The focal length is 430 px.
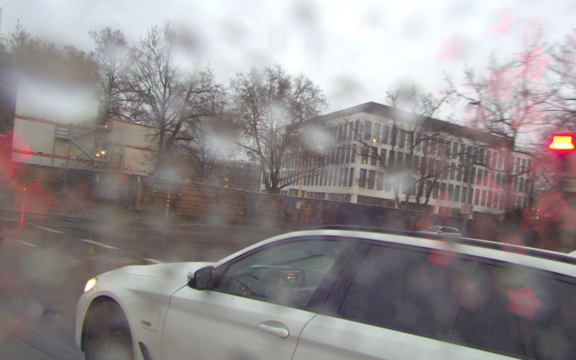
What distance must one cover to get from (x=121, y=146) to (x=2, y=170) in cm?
2215

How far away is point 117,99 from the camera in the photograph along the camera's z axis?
62061 mm

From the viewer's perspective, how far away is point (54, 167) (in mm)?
33829

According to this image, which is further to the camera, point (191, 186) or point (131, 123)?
point (131, 123)

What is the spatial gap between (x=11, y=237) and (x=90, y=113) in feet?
40.7

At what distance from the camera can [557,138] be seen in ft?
19.0

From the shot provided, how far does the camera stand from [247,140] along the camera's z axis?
55.3m

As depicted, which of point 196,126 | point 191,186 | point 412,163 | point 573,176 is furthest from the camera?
point 412,163

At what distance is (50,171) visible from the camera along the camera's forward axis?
33.7 metres

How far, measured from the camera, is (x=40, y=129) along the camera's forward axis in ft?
131

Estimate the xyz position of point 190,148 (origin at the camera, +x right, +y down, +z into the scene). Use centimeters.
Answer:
(-606, -183, 2795)

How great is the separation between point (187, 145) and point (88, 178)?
801 cm

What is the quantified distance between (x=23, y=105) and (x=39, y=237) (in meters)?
11.0

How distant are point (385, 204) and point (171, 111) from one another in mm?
20394

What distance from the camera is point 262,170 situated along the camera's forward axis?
63.1 meters

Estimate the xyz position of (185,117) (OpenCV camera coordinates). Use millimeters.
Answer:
(-6034, -3539, 26577)

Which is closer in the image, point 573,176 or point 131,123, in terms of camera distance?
point 573,176

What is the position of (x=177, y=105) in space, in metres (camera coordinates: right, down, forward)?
(-6.22, -4.06, 25.62)

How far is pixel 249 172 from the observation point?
229ft

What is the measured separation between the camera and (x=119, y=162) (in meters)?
52.2

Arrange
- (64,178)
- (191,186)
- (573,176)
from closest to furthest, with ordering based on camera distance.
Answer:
1. (573,176)
2. (191,186)
3. (64,178)

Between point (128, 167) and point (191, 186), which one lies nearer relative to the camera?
point (191, 186)

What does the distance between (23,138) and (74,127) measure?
3969 mm
